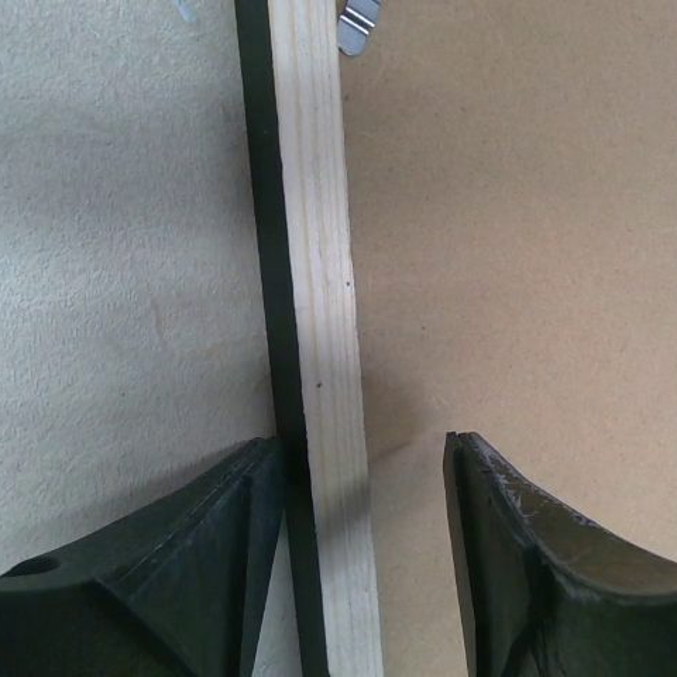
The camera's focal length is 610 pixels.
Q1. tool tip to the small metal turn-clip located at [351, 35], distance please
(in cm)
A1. 10

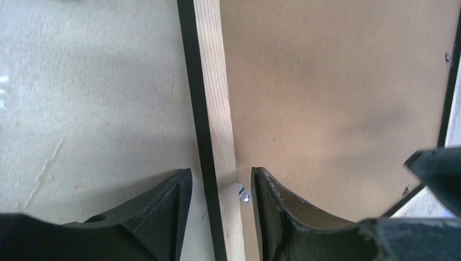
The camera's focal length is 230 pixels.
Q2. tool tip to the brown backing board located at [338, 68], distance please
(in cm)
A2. 15

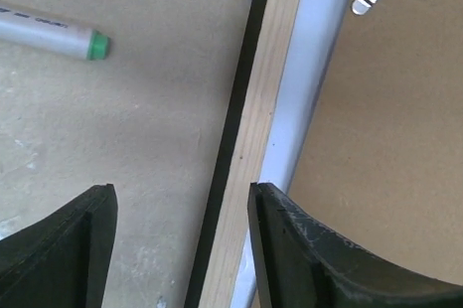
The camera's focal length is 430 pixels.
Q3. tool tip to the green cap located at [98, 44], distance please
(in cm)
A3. 7

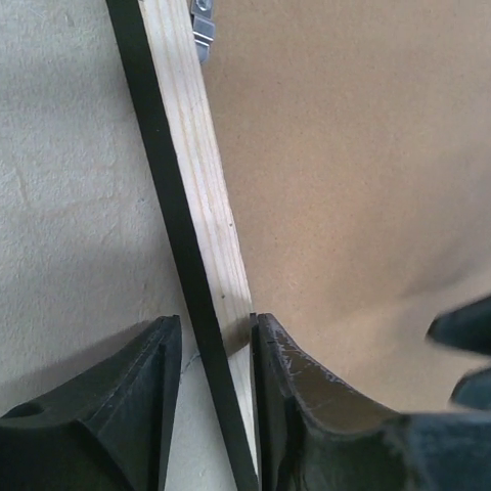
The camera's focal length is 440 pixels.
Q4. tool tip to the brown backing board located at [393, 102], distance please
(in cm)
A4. 14

